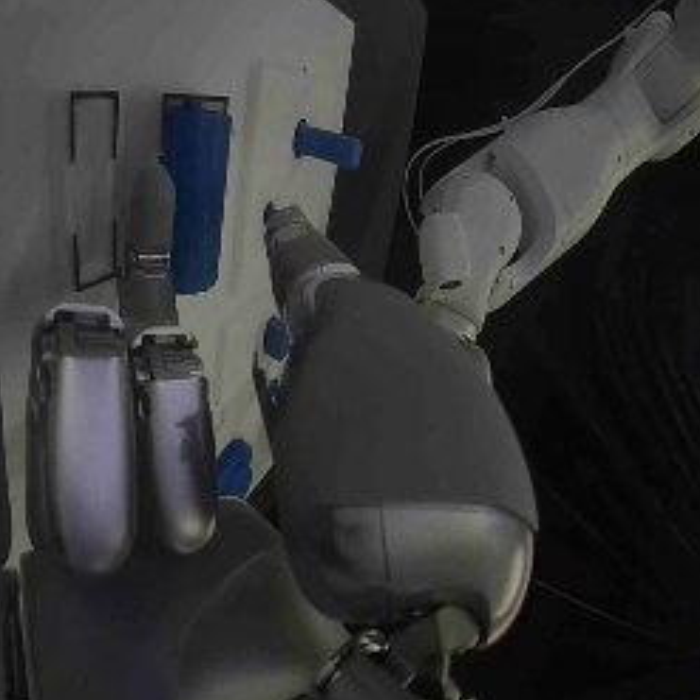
Input: The blue block located at [199, 185] — depth? In cm, please.
Output: 12.6
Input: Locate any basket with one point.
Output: not visible
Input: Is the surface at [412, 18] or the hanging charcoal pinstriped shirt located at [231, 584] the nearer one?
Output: not in frame
